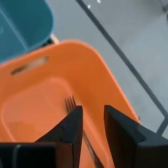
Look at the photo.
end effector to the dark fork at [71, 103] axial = 19 centimeters
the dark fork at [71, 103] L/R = Left
